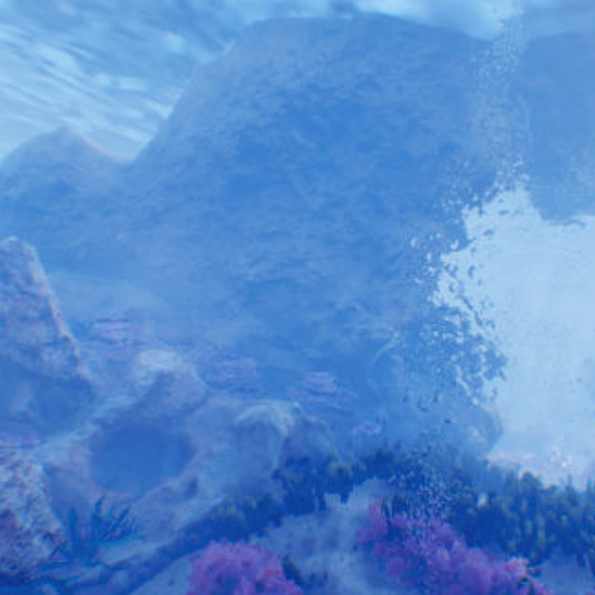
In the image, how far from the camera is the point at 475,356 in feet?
56.6

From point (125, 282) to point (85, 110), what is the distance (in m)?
16.3

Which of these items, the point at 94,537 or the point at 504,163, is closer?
the point at 94,537

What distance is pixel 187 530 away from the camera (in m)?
9.42

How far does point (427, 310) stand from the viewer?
15.8 meters

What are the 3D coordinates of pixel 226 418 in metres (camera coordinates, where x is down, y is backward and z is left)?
(2.43, -12.31, 1.35)

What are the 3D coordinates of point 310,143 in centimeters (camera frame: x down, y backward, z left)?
(-420, -1584, -44)

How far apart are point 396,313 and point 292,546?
7.85 metres

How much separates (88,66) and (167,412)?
16533mm

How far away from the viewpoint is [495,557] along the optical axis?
7.89 meters

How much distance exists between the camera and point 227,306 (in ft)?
51.9

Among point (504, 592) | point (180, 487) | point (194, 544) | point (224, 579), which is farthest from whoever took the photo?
point (180, 487)

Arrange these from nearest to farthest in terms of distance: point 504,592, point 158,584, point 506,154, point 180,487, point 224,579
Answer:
point 504,592
point 224,579
point 158,584
point 180,487
point 506,154

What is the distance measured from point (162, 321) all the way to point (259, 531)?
7792mm

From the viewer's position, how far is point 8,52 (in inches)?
910

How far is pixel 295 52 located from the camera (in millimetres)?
15487

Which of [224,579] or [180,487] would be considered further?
[180,487]

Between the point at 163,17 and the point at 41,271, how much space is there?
397 inches

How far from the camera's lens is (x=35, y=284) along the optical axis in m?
11.4

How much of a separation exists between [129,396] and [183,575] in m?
3.71

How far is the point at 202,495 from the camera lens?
32.4ft

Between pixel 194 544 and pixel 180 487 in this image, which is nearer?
pixel 194 544

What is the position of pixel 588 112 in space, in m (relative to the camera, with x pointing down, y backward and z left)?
(-5.23, -15.39, -8.25)
